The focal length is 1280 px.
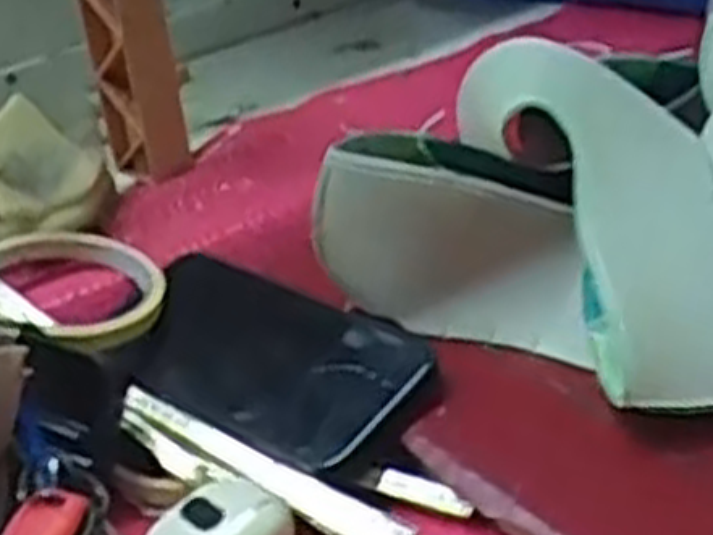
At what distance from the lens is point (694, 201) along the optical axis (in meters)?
0.58

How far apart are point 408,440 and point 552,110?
0.18m

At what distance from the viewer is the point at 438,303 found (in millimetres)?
584

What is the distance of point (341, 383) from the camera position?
1.778ft

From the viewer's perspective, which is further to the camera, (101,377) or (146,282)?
(146,282)

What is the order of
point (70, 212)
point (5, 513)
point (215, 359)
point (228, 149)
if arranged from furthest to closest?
point (228, 149), point (70, 212), point (215, 359), point (5, 513)

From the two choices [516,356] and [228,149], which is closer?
[516,356]

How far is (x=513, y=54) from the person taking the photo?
0.62 m

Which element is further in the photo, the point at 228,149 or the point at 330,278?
the point at 228,149

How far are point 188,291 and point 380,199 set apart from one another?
0.346 feet

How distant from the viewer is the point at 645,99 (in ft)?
2.05

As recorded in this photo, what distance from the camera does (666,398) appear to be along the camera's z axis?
49.1 cm

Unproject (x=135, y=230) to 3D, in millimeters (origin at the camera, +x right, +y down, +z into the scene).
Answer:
(-116, -20, 681)

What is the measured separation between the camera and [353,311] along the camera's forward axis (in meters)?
0.58

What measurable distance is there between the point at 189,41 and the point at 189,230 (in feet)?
1.33

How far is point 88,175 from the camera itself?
2.183 ft

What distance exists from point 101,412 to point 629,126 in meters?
0.28

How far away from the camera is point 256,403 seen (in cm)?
55.7

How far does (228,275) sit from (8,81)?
301 mm

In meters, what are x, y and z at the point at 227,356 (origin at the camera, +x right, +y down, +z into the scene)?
(-0.057, 0.039, 0.569)

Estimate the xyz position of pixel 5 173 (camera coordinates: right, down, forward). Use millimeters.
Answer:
(-185, -50, 686)

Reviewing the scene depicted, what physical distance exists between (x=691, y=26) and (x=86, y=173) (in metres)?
0.41

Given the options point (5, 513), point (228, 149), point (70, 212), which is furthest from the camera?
point (228, 149)
